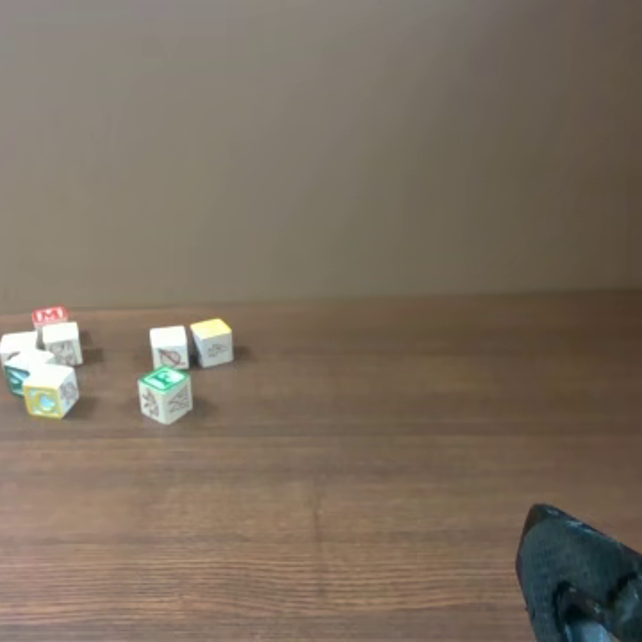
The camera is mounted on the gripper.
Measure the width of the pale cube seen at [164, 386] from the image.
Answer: Somewhere near 4.0cm.
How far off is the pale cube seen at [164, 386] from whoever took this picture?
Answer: Roughly 43.3cm.
